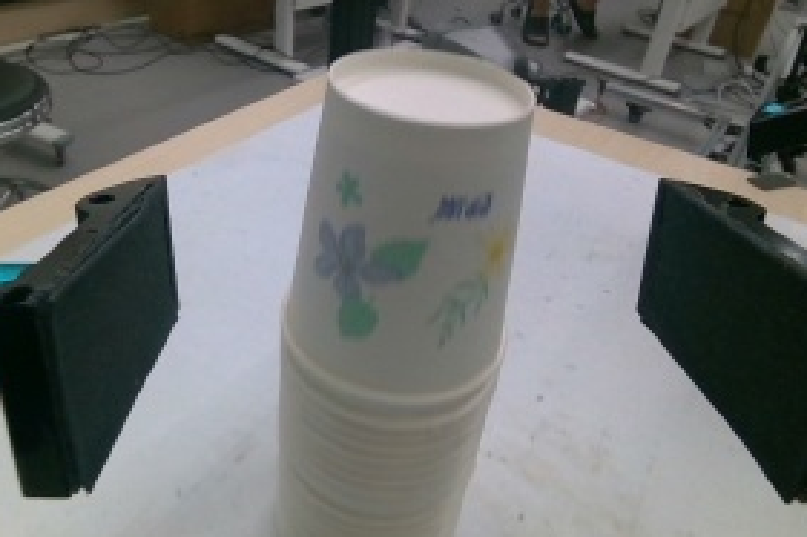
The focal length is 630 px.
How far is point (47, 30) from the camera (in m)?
2.51
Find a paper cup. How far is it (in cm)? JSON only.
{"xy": [414, 196], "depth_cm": 14.6}
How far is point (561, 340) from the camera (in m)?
0.35
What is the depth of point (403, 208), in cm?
14.8
